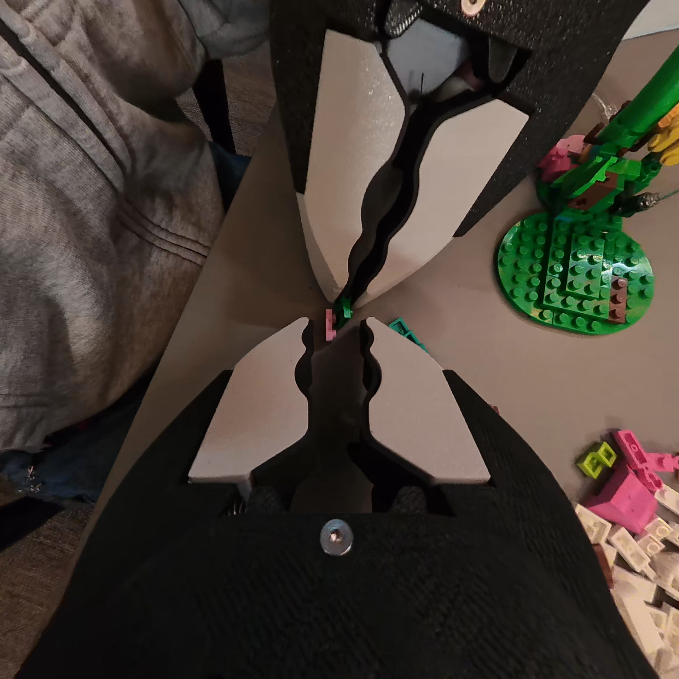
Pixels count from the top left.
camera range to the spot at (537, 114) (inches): 3.4
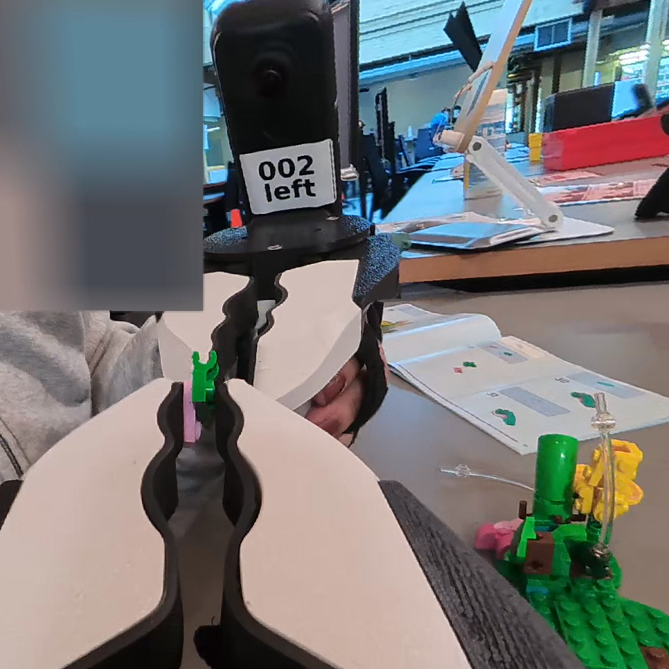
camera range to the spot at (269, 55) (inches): 8.8
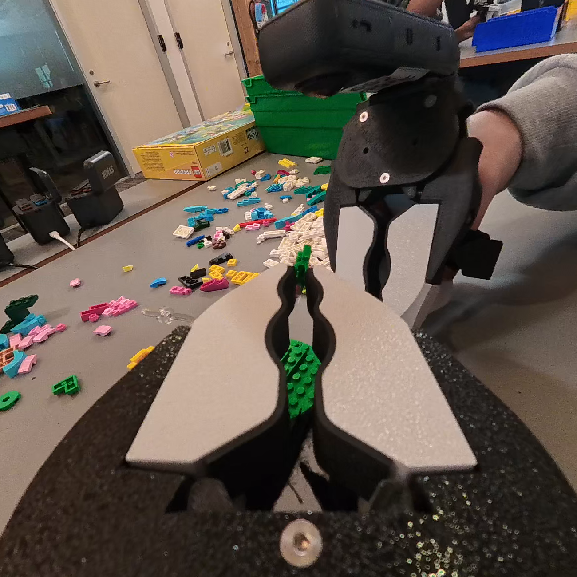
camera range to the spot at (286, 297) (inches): 4.8
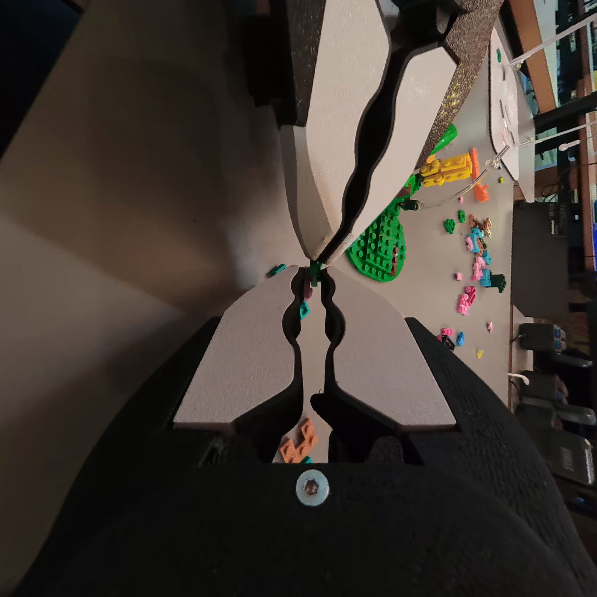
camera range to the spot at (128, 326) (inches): 4.5
